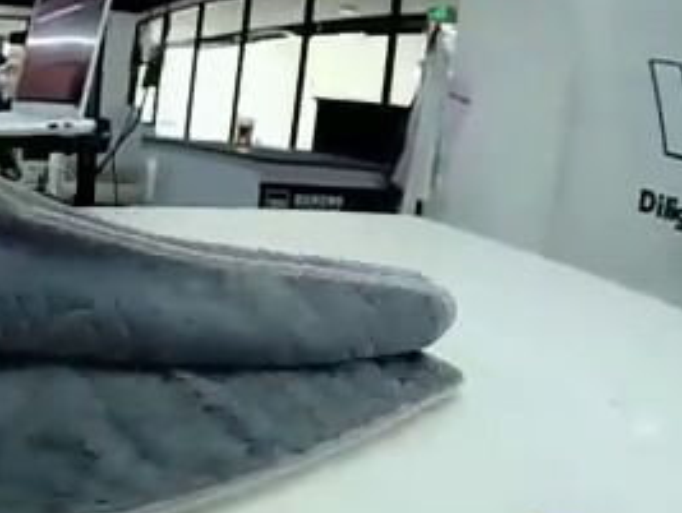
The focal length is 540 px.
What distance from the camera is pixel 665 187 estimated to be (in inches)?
88.01

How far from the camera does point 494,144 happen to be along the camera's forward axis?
2.71 m

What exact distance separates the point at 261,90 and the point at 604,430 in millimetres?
5054

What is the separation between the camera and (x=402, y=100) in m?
3.94

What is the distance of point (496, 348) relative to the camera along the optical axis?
47.7 centimetres

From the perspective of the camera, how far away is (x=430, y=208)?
293.3 centimetres

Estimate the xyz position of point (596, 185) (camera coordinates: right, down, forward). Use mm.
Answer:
(1278, -351, 2446)

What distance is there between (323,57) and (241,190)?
2.49 metres

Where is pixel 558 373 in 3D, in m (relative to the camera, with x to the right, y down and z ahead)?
(0.195, 0.098, 0.443)

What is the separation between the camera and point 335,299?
347 millimetres

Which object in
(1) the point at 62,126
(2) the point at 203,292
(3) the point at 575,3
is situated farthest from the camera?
(3) the point at 575,3

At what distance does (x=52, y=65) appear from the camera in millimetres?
723

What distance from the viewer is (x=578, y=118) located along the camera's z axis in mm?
2457

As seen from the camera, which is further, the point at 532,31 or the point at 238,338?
the point at 532,31

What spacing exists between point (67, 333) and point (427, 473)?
8.27 inches

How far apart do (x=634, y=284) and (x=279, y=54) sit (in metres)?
3.73

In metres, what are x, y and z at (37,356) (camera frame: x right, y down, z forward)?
(-0.166, 0.056, 0.261)

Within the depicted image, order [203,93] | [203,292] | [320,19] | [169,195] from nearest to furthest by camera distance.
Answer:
[203,292]
[169,195]
[320,19]
[203,93]

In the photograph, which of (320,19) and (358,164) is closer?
(358,164)

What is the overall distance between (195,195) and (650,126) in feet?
7.65

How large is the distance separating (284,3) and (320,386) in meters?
5.08

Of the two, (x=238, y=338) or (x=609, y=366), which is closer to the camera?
(x=238, y=338)

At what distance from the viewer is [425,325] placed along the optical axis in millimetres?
384
